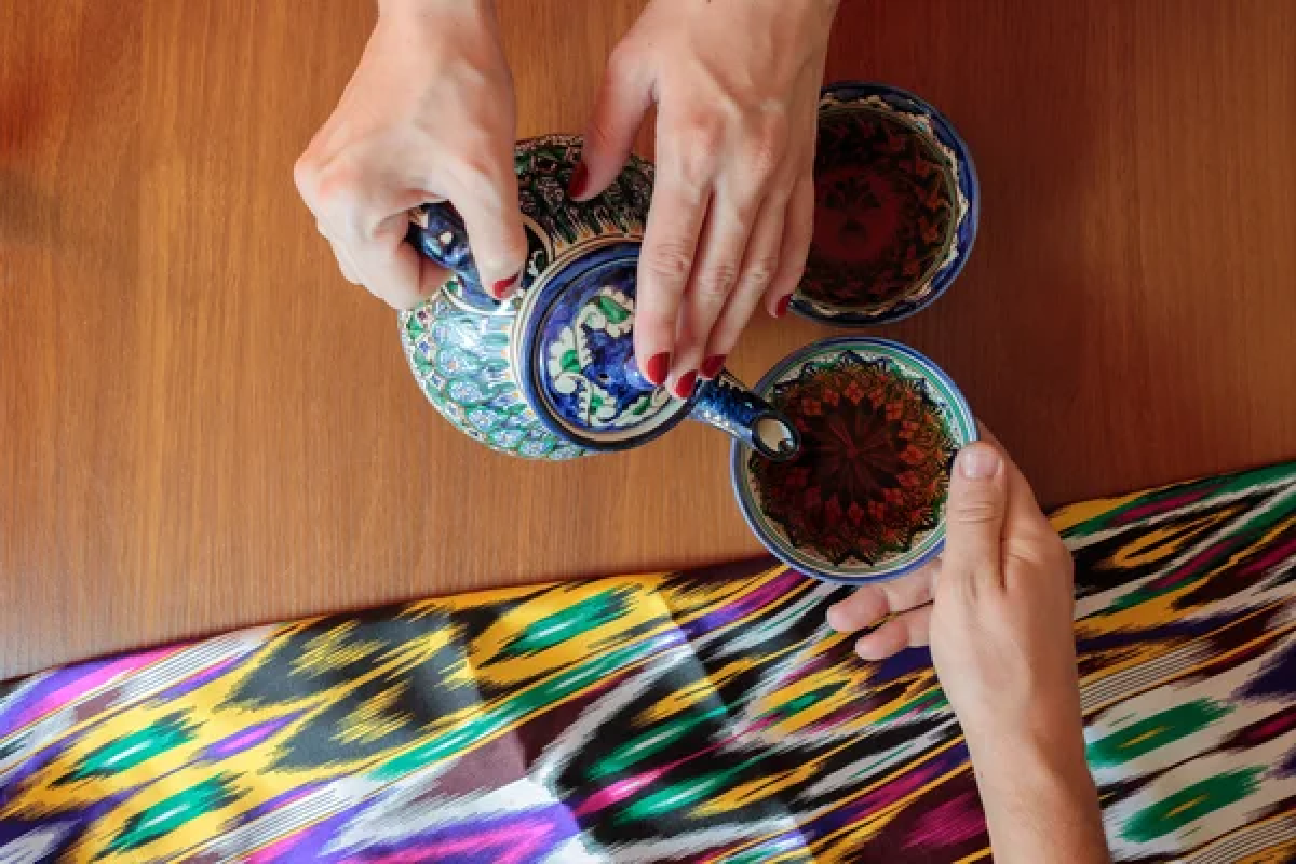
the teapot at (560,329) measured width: 121 mm
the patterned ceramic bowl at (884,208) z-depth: 665 mm
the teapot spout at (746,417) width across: 19 mm
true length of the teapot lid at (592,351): 76 mm
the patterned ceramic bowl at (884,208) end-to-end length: 112 mm
